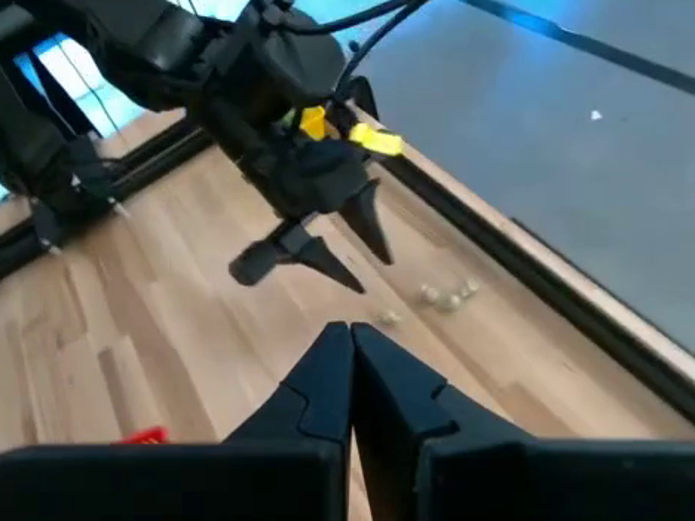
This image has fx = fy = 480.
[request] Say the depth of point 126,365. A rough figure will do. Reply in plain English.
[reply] About 515 millimetres.
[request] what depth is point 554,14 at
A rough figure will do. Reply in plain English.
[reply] Close to 2041 millimetres.
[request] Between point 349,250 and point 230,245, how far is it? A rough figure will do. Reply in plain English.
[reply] Close to 152 millimetres.
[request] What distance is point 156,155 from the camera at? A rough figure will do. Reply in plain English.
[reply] Somewhere near 707 millimetres.
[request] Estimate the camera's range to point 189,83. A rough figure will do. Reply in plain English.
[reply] It's 339 millimetres away.
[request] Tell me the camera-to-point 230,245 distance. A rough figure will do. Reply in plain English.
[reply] 582 millimetres or so.
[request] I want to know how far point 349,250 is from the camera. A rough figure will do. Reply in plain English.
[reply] Depth: 536 millimetres.
